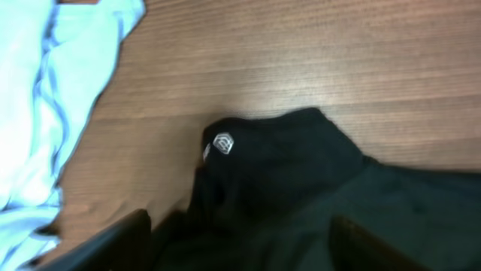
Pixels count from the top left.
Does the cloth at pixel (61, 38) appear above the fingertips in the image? yes
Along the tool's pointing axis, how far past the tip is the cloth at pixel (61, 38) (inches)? 7.8 in
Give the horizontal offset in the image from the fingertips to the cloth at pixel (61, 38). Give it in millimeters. left by 186 mm
